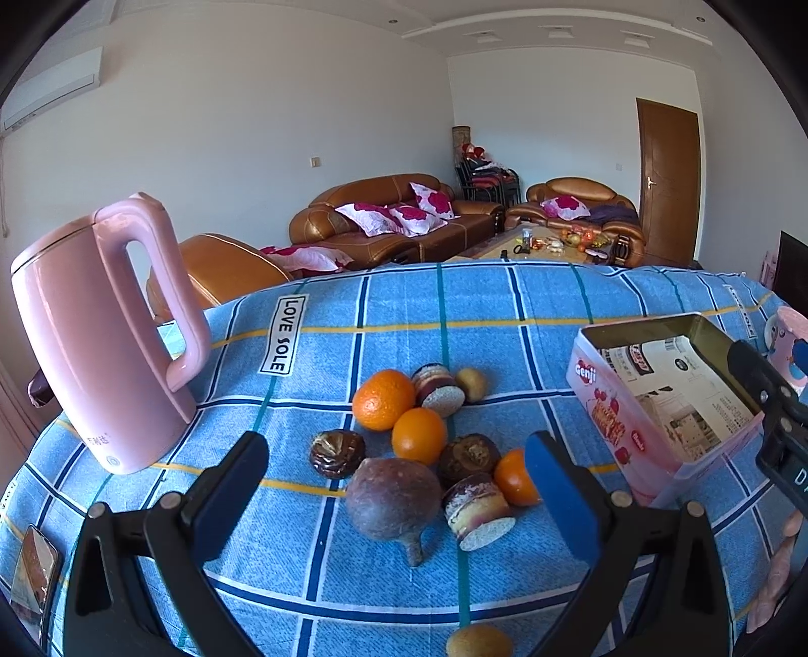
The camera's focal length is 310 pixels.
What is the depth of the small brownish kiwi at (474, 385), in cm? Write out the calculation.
Actual span ≈ 2.8 cm
Opposite edges: (464, 368), (482, 399)
Apparent span = √((482 − 464)² + (399 − 368)²) = 36 px
Distance = focal length × actual span / apparent span = 310 × 2.8 / 36 = 24.1 cm
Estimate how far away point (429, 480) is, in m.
0.144
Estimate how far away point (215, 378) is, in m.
0.284
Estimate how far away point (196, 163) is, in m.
1.494
